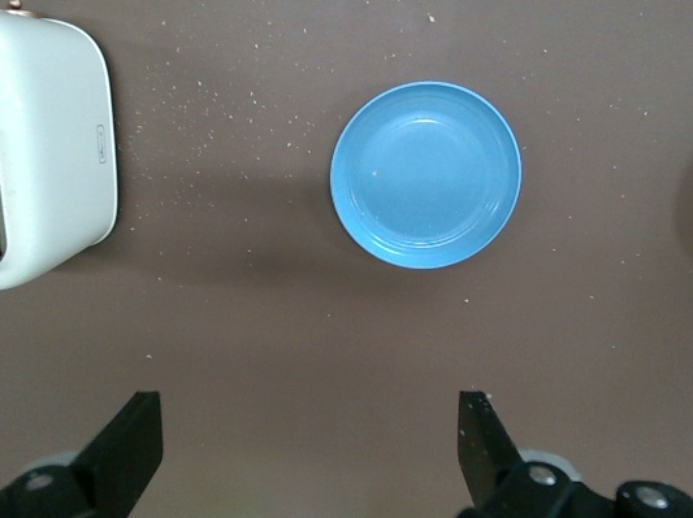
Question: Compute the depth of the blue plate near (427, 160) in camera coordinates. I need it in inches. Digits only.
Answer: 21.0

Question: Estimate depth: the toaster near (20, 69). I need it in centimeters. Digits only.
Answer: 37.2

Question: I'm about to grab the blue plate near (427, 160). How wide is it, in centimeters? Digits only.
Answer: 19.7

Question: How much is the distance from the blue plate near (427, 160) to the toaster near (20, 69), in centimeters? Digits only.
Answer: 37.1

